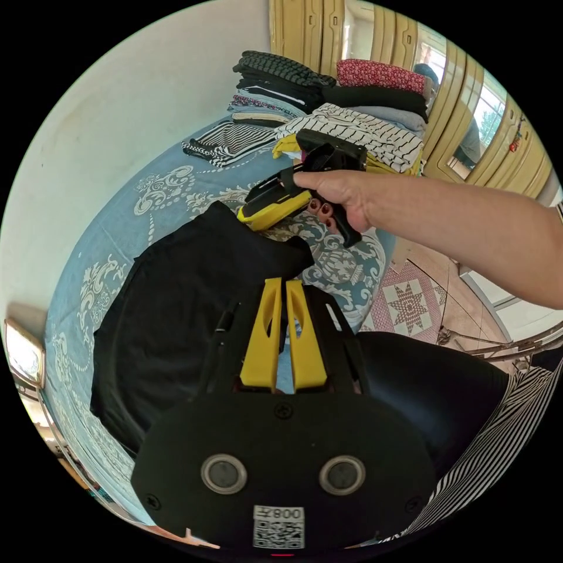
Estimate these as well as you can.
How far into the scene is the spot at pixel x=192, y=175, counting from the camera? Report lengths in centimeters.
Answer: 40.0
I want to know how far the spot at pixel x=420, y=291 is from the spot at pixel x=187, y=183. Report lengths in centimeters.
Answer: 143.7
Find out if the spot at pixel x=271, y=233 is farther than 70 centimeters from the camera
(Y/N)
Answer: N
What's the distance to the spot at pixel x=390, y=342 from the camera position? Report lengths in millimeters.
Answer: 223
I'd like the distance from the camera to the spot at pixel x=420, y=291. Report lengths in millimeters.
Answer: 941
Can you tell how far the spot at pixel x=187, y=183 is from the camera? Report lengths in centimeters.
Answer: 38.5
